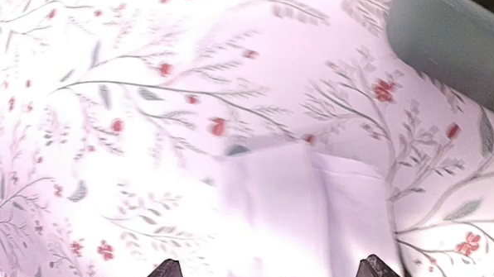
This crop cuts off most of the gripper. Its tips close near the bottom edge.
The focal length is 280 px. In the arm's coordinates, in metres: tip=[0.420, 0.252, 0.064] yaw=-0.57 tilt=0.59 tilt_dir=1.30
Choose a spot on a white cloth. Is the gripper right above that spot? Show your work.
White cloth: at (304, 211)
Where the gripper would land: (283, 246)
Error right in the image ≈ 0.010 m
Error up in the image ≈ 0.017 m
Image right, in the arm's axes = (cos(yaw), sin(yaw)) = (cos(-0.57), sin(-0.57)) = (0.842, -0.540)
Image up, in the arm's axes = (-sin(yaw), cos(yaw)) = (0.540, 0.842)
Move = error right × image right + error up × image up = 0.010 × (0.842, -0.540) + 0.017 × (0.540, 0.842) = (0.018, 0.009) m
Goal = tip + move = (0.420, 0.252) + (0.018, 0.009) = (0.438, 0.261) m
Distance to move = √(0.018² + 0.009²) = 0.02012 m
Lined up (within 0.02 m)? 0.02012 ≥ 0.02, so no
